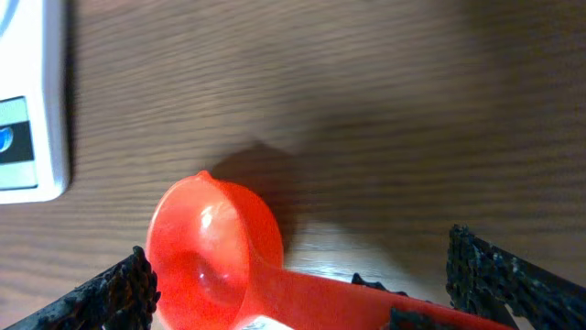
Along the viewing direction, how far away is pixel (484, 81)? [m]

Approx. 0.121 meters

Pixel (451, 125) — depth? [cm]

Approx. 12.4 centimeters

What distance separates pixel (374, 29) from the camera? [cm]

Approx. 13.6 centimeters

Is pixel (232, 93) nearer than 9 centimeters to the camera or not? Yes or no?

No

